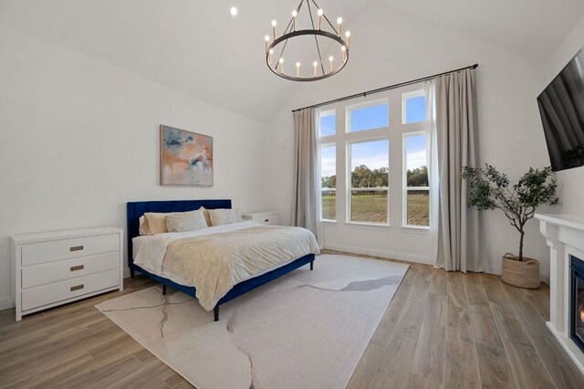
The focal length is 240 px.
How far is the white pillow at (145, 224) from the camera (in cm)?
338.5
